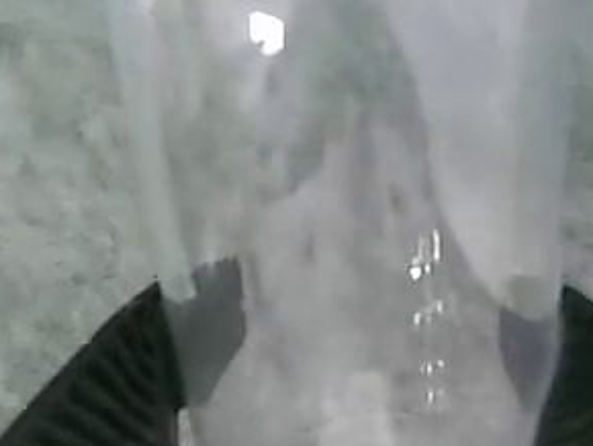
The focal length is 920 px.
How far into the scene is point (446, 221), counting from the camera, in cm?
About 12.2 centimeters
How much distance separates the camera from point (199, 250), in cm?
About 13.0 centimeters
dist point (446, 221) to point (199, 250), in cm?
About 3.4 centimeters
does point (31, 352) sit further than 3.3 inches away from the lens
Yes
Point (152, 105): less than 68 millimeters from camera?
No
